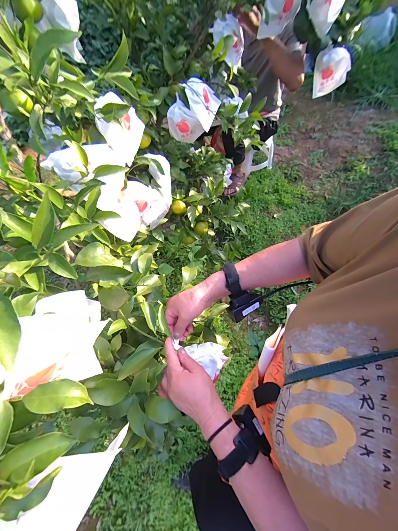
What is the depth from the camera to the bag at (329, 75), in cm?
100.0
